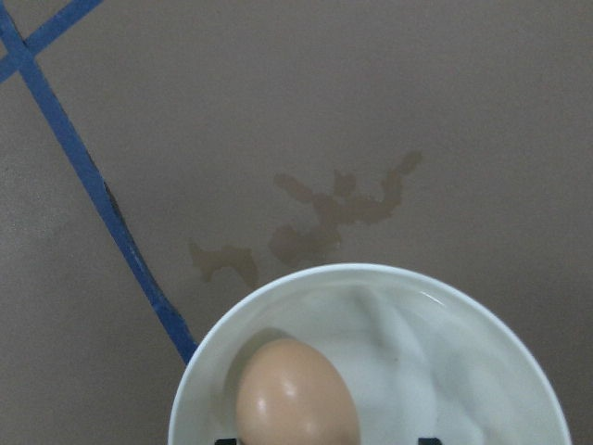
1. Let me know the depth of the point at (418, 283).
roughly 6 inches
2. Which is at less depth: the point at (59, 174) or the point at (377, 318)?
the point at (377, 318)
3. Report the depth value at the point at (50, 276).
roughly 8 inches
